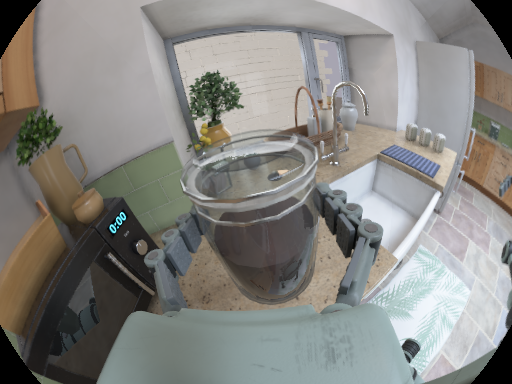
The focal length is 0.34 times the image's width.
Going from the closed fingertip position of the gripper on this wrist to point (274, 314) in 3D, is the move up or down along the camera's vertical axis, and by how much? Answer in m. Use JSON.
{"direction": "down", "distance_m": 0.021}

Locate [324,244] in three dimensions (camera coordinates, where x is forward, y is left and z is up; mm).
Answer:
(451, -194, -149)

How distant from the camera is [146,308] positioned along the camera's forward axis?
0.333 m

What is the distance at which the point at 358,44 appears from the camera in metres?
0.872

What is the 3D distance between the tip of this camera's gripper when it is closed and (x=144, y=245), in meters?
0.383

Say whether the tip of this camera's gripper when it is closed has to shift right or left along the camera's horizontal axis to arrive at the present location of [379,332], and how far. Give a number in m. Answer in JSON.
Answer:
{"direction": "right", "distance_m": 0.025}

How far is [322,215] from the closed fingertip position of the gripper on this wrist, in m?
0.053

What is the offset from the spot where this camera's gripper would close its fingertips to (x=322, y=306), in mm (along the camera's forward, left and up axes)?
(162, -146, -243)

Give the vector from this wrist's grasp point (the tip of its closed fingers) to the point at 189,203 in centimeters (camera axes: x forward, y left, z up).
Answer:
(48.9, 26.0, -3.0)

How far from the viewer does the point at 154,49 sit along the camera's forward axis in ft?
1.343

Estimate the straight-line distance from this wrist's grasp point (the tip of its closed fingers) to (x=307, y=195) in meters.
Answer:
0.058

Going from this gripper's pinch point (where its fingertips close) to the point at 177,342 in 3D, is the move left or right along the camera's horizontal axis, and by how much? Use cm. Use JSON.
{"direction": "left", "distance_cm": 2.4}

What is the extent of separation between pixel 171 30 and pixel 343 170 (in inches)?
42.64

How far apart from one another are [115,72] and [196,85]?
1.324 ft

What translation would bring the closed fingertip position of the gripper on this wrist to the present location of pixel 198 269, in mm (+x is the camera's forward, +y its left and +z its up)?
(309, 173, -214)

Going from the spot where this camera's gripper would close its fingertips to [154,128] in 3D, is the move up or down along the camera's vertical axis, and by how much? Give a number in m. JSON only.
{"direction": "up", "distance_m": 0.219}

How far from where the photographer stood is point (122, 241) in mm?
319

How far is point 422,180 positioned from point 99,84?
54.56 inches

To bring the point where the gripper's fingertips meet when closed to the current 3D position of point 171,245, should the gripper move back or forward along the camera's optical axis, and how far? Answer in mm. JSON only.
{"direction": "back", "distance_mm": 50}

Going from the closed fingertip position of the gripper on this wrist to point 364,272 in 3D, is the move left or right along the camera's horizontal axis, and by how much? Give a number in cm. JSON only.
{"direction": "right", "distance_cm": 4.4}
